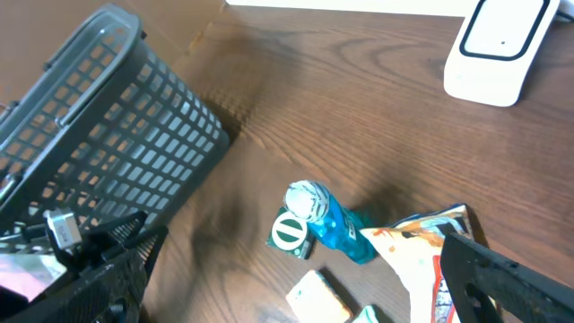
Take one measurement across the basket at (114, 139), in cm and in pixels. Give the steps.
Real span ~ 36.4 cm
Edges: (30, 91), (167, 217)
Span in pixels = sqrt((167 - 30)**2 + (217 - 91)**2) = 186 px
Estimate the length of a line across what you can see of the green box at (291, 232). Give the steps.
Real span ~ 6.7 cm
Edges: (272, 225), (313, 241)
Span in pixels = sqrt((313 - 272)**2 + (241 - 225)**2) = 44 px
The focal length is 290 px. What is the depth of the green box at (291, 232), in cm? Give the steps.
Distance = focal length * real span / span in pixels = 290 * 6.7 / 44 = 44.2 cm
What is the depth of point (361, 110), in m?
0.49
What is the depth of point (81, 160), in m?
0.42
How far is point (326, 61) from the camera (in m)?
0.58
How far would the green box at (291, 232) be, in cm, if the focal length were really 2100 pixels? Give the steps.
Distance = focal length * real span / span in pixels = 2100 * 6.7 / 44 = 319.8 cm
